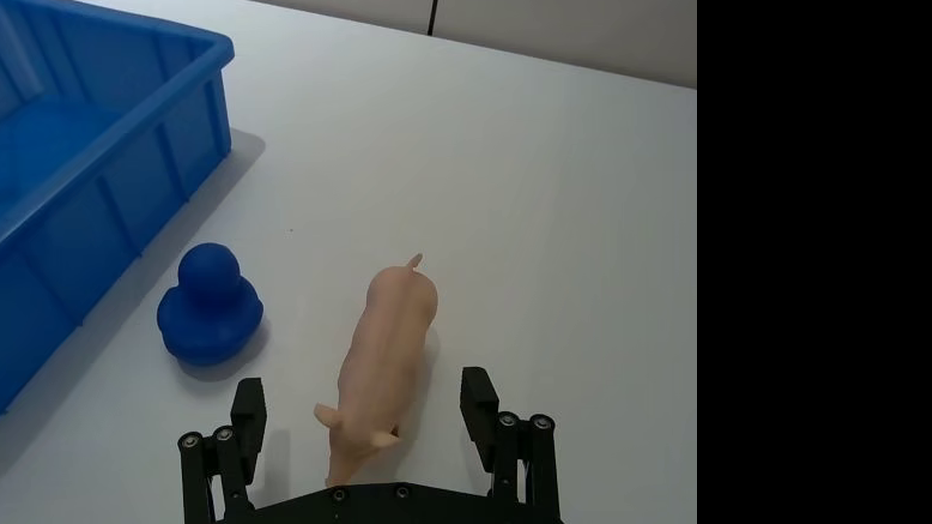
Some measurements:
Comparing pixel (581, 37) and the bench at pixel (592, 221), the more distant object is pixel (581, 37).
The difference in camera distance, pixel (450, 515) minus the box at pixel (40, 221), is -7.5 centimetres.
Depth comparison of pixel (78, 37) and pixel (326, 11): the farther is pixel (326, 11).
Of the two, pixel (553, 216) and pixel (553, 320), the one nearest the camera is pixel (553, 320).
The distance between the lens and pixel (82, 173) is 19.6 centimetres.
